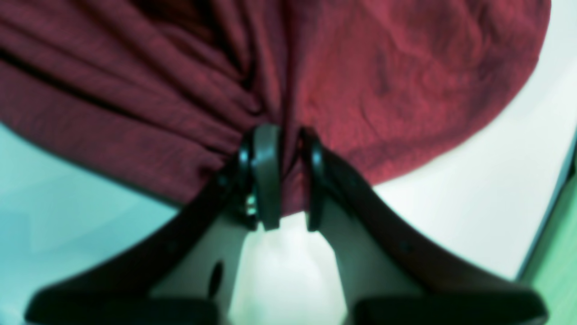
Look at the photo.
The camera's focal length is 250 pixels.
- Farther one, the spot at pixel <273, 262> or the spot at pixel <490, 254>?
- the spot at pixel <490, 254>
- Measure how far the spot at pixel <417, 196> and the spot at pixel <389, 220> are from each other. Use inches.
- 4 inches
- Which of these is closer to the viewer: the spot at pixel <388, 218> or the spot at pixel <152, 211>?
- the spot at pixel <388, 218>
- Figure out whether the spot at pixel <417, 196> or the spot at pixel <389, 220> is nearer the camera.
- the spot at pixel <389, 220>
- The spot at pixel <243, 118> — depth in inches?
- 4 inches
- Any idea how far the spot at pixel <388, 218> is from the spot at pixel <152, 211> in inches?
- 4 inches
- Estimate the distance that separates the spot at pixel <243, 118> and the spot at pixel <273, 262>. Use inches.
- 3 inches
